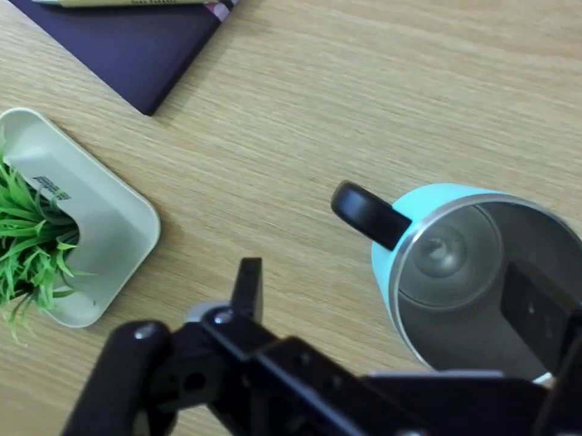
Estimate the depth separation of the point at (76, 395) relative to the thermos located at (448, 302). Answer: 6.0 cm
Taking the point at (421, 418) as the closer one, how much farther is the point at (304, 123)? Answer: 22.6 cm
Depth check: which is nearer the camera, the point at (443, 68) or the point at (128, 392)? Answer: The point at (128, 392)
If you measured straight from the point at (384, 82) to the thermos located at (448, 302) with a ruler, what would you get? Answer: 15.3 cm
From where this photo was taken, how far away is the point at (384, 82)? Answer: 29.5 cm
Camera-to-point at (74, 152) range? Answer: 32.1 cm
